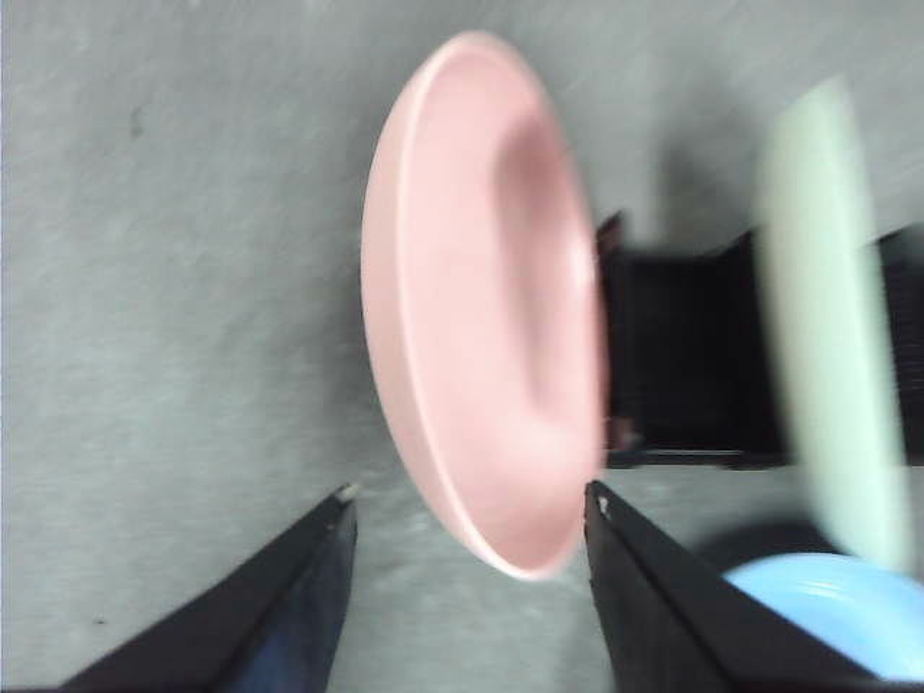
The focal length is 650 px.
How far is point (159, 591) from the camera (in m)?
0.307
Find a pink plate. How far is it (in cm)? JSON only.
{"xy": [482, 289], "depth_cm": 29.4}
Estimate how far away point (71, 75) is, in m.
0.352
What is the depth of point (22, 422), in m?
0.314
